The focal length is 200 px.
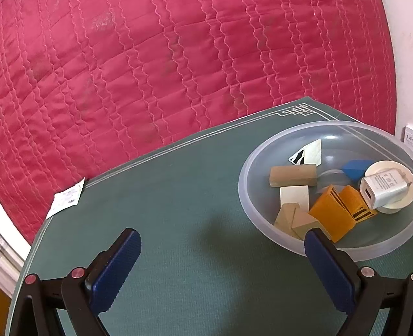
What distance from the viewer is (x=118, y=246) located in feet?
0.284

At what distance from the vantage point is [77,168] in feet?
1.585

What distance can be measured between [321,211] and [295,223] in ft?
0.085

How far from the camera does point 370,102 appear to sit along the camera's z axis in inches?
19.05

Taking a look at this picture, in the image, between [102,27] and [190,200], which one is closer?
[190,200]

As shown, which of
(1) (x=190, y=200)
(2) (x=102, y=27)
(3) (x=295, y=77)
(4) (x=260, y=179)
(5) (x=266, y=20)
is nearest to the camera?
(4) (x=260, y=179)

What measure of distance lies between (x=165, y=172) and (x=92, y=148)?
0.822ft

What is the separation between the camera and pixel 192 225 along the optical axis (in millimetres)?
237

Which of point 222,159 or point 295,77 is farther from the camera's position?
point 295,77

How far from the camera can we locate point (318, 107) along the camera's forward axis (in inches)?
15.03

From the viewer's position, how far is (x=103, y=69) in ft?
1.276

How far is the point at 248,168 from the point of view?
23.6 centimetres

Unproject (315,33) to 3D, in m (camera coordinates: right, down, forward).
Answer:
(0.280, -0.363, 0.387)

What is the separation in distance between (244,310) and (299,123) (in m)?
0.338

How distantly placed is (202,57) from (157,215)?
349 millimetres

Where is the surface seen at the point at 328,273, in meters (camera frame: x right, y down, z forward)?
(0.053, 0.047, 0.068)

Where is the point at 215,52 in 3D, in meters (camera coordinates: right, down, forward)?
(0.015, -0.264, 0.406)

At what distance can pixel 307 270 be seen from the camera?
0.141 m

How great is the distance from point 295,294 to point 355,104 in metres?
0.615

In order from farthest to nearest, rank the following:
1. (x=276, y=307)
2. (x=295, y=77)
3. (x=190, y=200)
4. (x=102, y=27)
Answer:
(x=295, y=77) → (x=102, y=27) → (x=190, y=200) → (x=276, y=307)

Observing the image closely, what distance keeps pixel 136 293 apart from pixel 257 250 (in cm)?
13.9

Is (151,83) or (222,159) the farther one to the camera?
(151,83)

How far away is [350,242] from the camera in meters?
0.141
